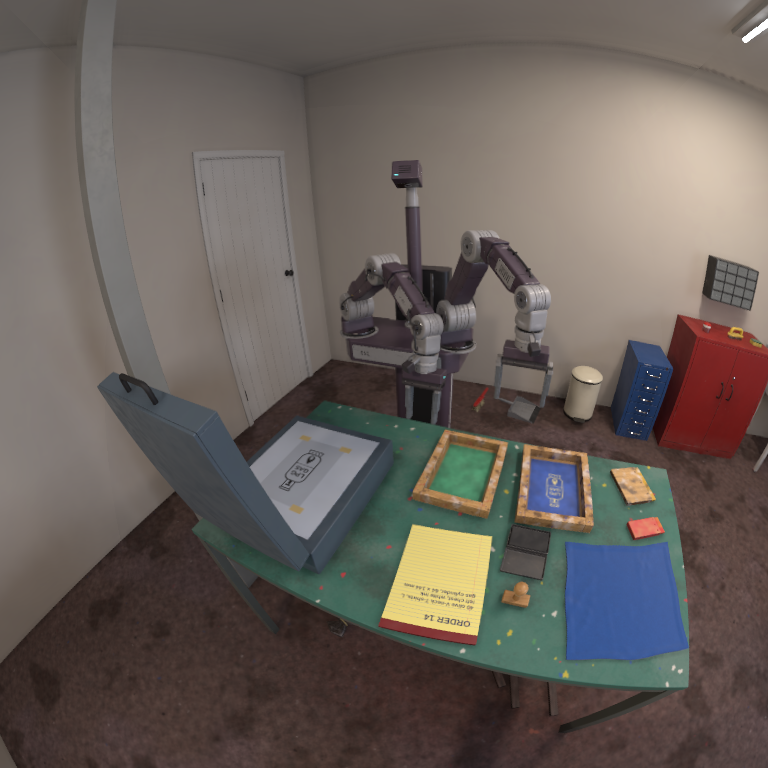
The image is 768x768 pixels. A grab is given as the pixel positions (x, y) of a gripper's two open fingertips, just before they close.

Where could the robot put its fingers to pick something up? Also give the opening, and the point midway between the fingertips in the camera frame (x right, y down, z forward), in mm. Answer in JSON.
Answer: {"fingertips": [[504, 585], [533, 599]], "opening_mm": 73, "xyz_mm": [290, 449, 636]}

